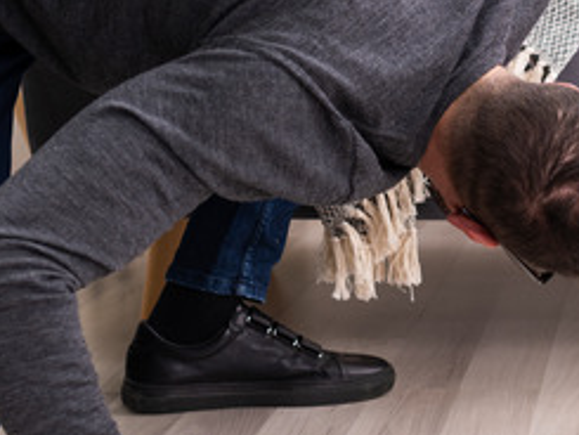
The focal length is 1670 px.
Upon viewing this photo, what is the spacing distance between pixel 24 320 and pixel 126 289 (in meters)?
1.64

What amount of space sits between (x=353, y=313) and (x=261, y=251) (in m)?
0.58

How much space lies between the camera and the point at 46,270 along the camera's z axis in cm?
108

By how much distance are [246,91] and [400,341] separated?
1243mm

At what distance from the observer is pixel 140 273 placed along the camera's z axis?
2.90 metres

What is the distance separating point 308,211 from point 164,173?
3.63 feet

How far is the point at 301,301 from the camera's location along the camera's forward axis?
2579 mm

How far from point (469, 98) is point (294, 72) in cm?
17

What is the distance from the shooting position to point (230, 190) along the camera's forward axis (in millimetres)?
1130

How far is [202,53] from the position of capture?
1115mm

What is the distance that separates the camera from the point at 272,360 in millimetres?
1948

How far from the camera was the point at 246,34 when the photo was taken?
44.1 inches

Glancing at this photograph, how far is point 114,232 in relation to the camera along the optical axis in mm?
1089

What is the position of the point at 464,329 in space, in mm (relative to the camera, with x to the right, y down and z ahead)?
(244, 157, 2348)

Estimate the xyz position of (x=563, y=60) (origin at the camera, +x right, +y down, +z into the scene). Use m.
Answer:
(0.34, -0.19, 2.06)

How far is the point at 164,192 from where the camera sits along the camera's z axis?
109cm

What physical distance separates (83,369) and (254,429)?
2.44 feet

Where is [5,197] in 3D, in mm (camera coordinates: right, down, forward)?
(-185, -13, 1093)
